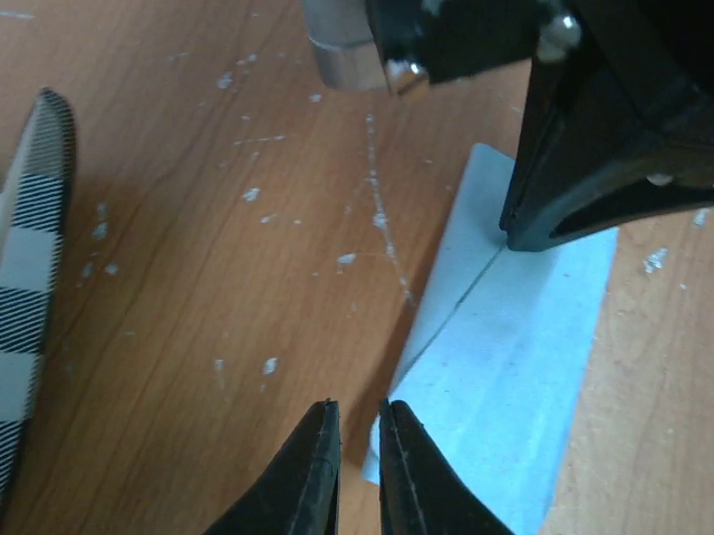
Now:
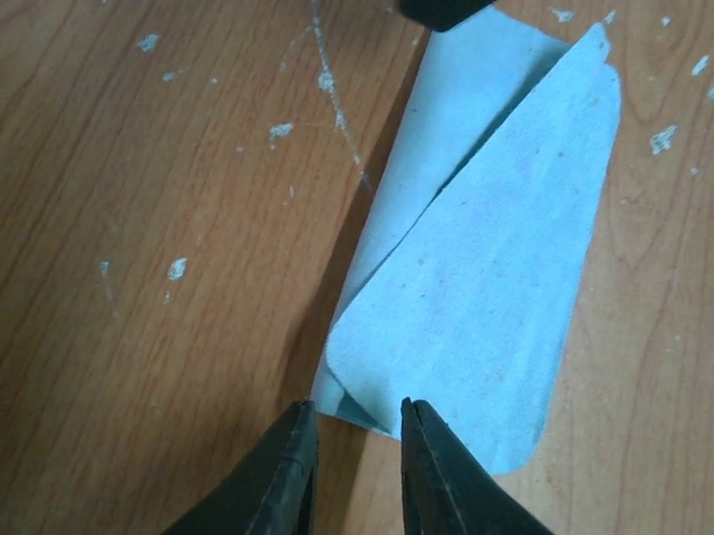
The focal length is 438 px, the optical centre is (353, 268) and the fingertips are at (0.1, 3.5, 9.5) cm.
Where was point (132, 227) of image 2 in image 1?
[238, 334]
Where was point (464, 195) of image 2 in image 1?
[477, 309]
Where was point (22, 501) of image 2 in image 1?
out of view
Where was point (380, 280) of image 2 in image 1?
[412, 379]
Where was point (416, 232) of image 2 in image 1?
[438, 341]
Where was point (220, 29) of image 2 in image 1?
[302, 182]
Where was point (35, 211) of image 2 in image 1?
[172, 320]
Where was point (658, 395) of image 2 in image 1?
[653, 479]
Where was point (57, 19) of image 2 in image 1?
[189, 181]
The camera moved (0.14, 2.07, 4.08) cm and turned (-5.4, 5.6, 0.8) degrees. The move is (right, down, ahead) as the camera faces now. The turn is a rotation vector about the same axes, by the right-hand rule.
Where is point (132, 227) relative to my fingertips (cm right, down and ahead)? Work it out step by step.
Same point in image 1: (238, 334)
Lens distortion: small
Corrected for the turn = (238, 334) rotated by (5.4, -5.6, -0.8) degrees = (193, 296)
Shift in y = 296 - 227 = 69 px
Pixels from centre = 296 - 268 = 28 px
Depth = (focal length · move down - pixels from centre · move ahead) / shift = (438 · 2.07 - 28 · 4.08) / 69 = (906.66 - 114.24) / 69 = 792.42 / 69 = 11.5 cm
Right of the camera = (x - centre x) · depth / focal length = (132 - 353) · 11.5 / 438 = -5.8 cm
Down from the camera = (y - centre y) · depth / focal length = (227 - 268) · 11.5 / 438 = -1.1 cm
Offset = (right, down, depth) - fingertips = (-5.8, -1.1, 11.5) - (0.1, 3.5, 9.5) = (-5.9, -4.6, 2.0) cm
Between the fingers? no
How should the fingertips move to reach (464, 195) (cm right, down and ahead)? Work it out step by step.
Same point in image 1: (477, 309)
Lens distortion: small
Corrected for the turn = (477, 309) rotated by (5.4, -5.6, -0.8) degrees = (432, 266)
Shift in y = 266 - 195 = 71 px
Pixels from centre = 266 - 268 = -2 px
Depth = (focal length · move down - pixels from centre · move ahead) / shift = (438 · 2.07 - (-2) · 4.08) / 71 = (906.66 - (-8.16)) / 71 = 914.82 / 71 = 12.9 cm
Right of the camera = (x - centre x) · depth / focal length = (464 - 353) · 12.9 / 438 = 3.3 cm
Down from the camera = (y - centre y) · depth / focal length = (195 - 268) · 12.9 / 438 = -2.1 cm
Offset = (right, down, depth) - fingertips = (3.3, -2.1, 12.9) - (0.1, 3.5, 9.5) = (3.2, -5.6, 3.4) cm
Between the fingers? no
